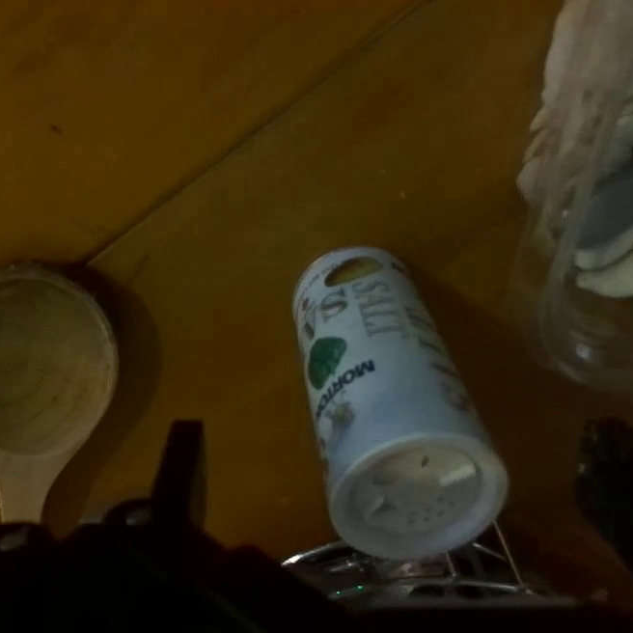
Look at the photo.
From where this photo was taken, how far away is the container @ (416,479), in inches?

The camera is 6.4 in from the container @ (416,479).

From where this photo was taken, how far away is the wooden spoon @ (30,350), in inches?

The camera is 9.3 in from the wooden spoon @ (30,350).

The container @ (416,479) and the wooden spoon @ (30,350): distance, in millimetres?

It comes to 139 mm.

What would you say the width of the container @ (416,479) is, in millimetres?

Around 39 mm, I'd say.

